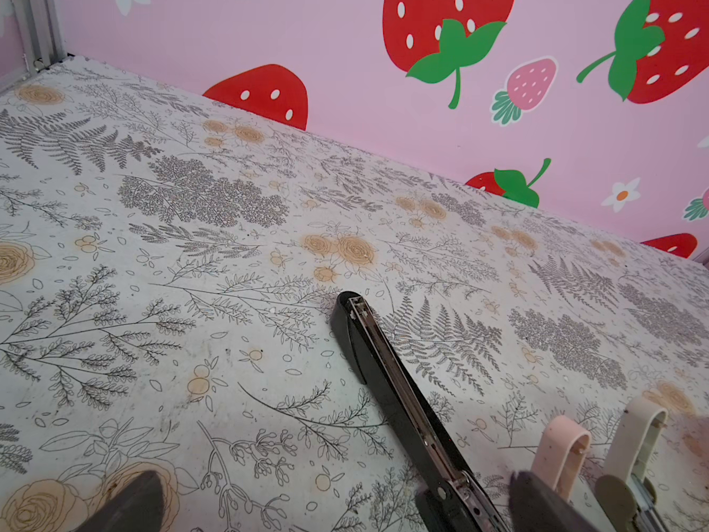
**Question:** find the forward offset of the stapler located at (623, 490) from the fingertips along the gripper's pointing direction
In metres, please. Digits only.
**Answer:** 0.096

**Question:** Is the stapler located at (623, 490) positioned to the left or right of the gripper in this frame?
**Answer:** right

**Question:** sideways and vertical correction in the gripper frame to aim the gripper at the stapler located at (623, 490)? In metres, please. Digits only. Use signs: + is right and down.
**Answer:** 0.199, 0.139

